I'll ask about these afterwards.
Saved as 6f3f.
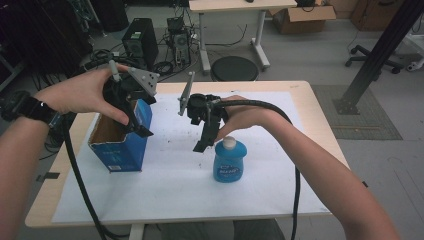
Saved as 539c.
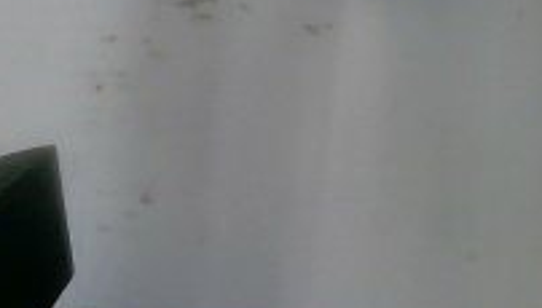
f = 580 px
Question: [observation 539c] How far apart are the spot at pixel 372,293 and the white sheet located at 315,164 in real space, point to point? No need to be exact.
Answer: 8 centimeters

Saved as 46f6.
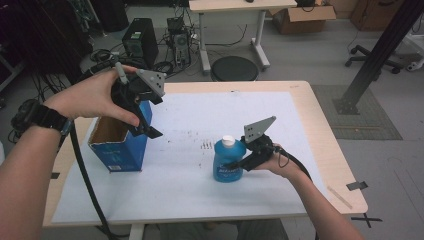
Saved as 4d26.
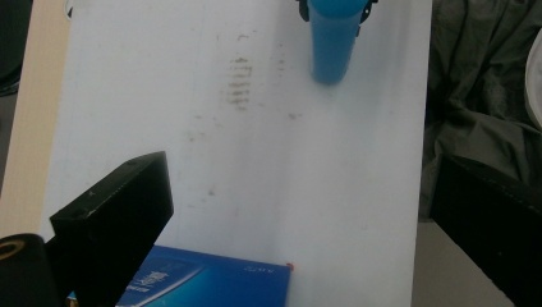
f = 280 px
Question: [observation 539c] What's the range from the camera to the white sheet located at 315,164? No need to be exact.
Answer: 35 centimeters

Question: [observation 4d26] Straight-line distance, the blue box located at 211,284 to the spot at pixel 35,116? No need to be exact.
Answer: 38 centimeters

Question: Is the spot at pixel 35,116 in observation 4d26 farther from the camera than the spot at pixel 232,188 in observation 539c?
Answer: Yes

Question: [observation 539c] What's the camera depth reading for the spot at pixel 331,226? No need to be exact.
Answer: 35 centimeters

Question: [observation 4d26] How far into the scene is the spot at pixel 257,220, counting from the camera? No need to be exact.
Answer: 35 centimeters

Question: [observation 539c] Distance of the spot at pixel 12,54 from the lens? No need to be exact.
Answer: 37 centimeters

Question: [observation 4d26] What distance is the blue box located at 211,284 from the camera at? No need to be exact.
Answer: 27 centimeters

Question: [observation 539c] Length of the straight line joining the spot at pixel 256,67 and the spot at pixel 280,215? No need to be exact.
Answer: 9 centimeters

